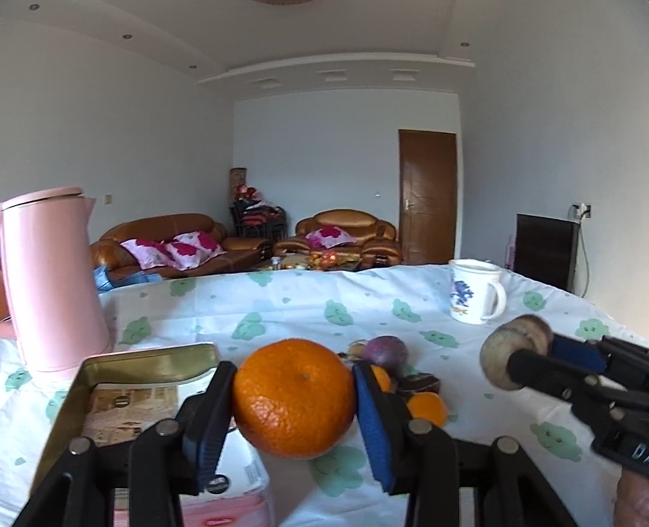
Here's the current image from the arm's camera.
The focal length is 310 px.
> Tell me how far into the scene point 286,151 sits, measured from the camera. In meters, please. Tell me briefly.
About 4.46 m.
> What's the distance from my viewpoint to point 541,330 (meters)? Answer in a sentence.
I'd estimate 0.13 m.
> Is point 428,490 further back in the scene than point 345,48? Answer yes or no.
No
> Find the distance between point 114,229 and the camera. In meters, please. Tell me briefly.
Somewhere near 2.35 m.
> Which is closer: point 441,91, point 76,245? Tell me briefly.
Point 76,245.
